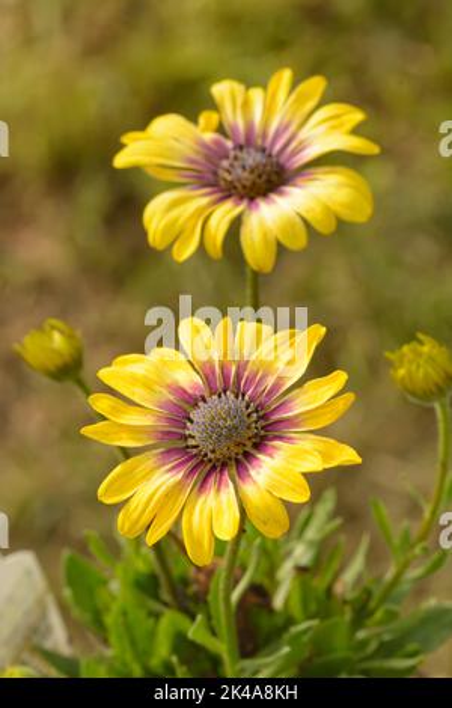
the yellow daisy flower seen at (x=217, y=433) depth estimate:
380 millimeters
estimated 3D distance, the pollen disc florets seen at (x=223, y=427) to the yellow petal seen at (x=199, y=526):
28 millimeters
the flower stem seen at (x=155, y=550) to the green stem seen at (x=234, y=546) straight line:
48 millimeters
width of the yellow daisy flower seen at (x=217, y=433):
54 millimeters
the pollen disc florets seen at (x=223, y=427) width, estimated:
15 millimeters
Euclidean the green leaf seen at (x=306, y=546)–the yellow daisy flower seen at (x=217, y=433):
84 millimeters
